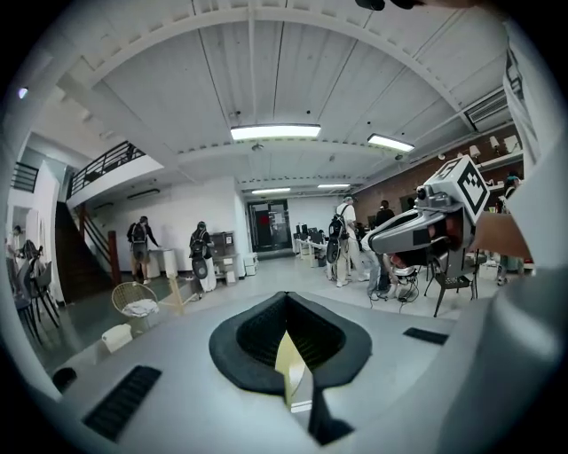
The camera sees pixel <289, 160> at a depth of 320 centimetres.
The real-world distance between pixel <289, 160> and pixel <288, 242> is approximately 292 centimetres.
Pixel <197, 248> and pixel <198, 133> sit about 230 centimetres from each other.
The camera is separated from pixel <197, 248> by 263 centimetres.
Between pixel <252, 258> and pixel <346, 136>, the distance is 391 centimetres.
The distance from the camera to pixel <198, 133> is 179 centimetres.
The depth of pixel <252, 258> is 380 centimetres.
